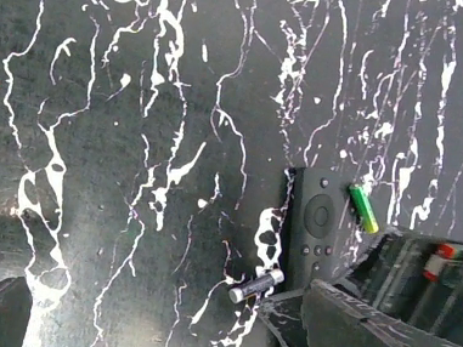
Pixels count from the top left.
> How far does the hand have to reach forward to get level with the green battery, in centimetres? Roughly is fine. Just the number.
18
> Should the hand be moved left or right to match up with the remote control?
right
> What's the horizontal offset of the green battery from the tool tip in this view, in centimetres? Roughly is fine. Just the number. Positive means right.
15
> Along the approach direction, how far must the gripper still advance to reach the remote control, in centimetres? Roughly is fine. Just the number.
16
